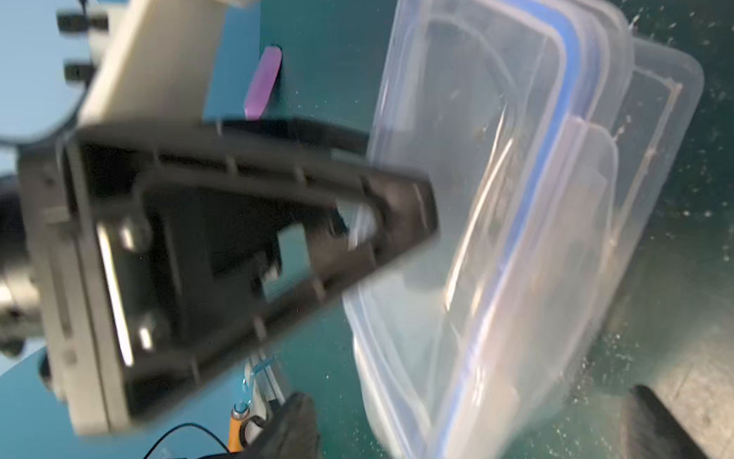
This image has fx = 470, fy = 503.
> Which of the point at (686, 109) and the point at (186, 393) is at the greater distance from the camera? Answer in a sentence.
Out of the point at (686, 109) and the point at (186, 393), the one further from the camera is the point at (186, 393).
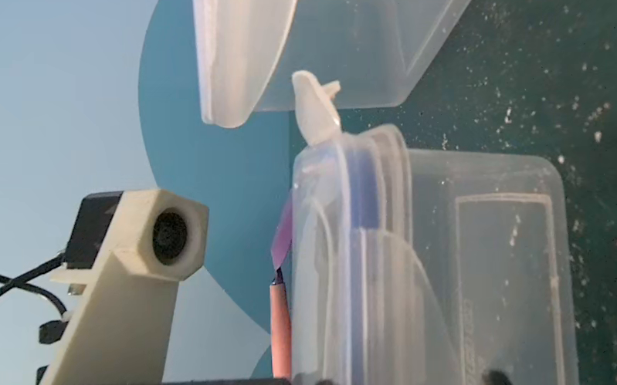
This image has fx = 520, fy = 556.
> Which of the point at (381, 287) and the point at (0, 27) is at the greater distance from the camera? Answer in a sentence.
Out of the point at (381, 287) and the point at (0, 27), the one further from the camera is the point at (0, 27).
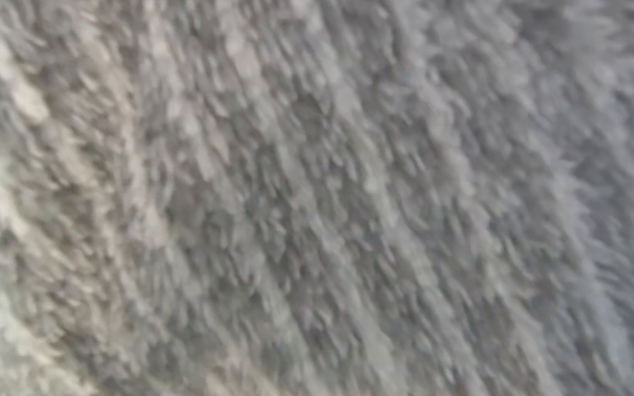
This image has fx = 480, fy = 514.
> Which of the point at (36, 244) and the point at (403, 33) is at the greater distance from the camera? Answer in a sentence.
Out of the point at (36, 244) and the point at (403, 33), the one further from the camera is the point at (36, 244).
